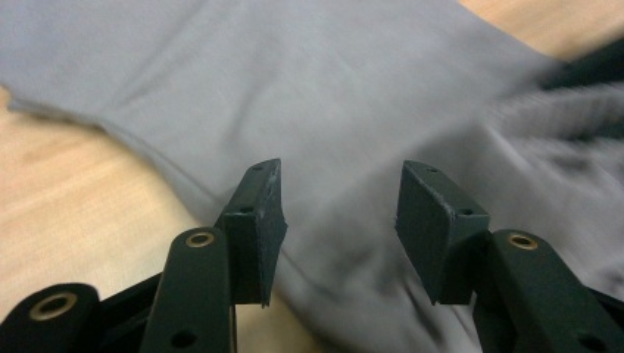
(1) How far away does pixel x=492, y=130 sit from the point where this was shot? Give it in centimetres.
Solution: 12.9 cm
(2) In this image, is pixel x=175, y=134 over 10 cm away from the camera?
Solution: yes
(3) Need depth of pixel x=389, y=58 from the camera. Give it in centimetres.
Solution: 19.1 cm
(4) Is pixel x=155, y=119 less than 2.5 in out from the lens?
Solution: no
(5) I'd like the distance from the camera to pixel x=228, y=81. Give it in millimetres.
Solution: 173 mm
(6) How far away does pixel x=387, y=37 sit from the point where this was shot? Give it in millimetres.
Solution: 200 mm
